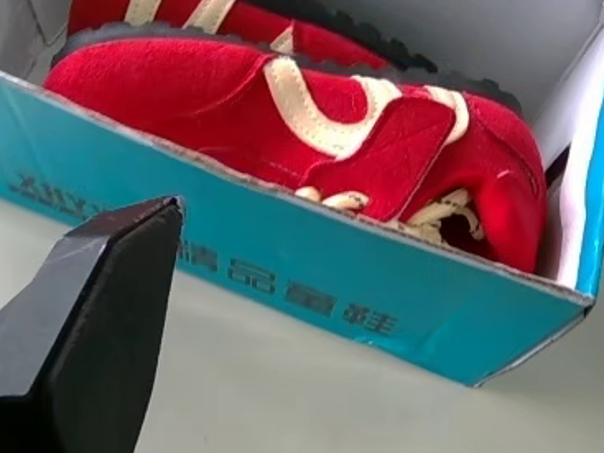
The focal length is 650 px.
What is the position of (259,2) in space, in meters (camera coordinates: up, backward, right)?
(0.074, -0.211, -0.014)

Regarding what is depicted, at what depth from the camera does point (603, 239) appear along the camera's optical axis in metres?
0.152

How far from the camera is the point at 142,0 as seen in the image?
20.5cm

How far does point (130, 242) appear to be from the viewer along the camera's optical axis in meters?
0.082

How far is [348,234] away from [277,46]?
8.0cm

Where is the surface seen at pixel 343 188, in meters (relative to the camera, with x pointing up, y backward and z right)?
(0.010, -0.172, 0.011)

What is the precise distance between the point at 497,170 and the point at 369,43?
6.6 centimetres

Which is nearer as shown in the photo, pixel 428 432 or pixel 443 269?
pixel 443 269

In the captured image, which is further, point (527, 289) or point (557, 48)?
point (557, 48)

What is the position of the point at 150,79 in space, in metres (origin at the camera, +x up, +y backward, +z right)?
(0.039, -0.175, -0.040)

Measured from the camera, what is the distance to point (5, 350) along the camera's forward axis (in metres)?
0.066

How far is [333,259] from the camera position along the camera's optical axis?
167 mm

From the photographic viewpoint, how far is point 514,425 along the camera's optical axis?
0.675 feet

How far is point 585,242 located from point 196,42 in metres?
0.116

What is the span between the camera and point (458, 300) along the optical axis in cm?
16.2

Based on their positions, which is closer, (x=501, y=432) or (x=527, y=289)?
(x=527, y=289)

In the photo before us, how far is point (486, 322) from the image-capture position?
166 mm

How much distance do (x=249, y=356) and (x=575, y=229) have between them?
0.103m

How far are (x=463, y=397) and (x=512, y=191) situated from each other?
0.075 meters

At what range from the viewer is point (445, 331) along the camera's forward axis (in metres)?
0.180
